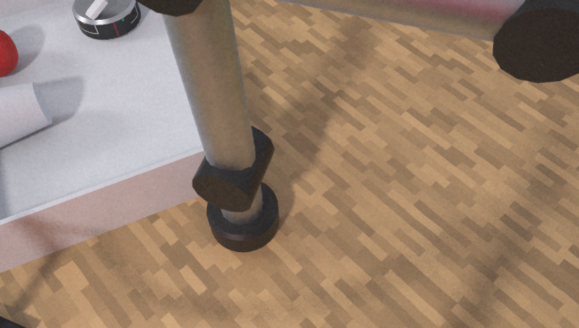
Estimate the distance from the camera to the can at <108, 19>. 67.7 cm or so.
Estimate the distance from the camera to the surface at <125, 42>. 70.2 cm or so.
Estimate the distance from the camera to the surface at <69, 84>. 66.0 cm or so.
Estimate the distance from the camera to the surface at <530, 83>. 64.7 cm or so.
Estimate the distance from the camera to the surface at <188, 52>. 32.2 cm or so.
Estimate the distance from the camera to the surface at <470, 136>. 60.4 cm or so.
